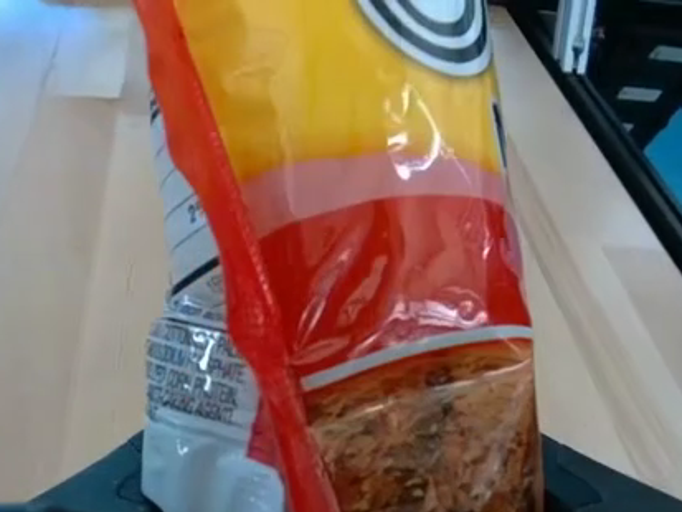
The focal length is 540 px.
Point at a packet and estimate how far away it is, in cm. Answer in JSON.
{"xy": [329, 93], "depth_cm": 5.9}
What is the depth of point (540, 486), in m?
0.06
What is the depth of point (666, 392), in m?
0.26
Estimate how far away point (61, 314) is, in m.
0.23
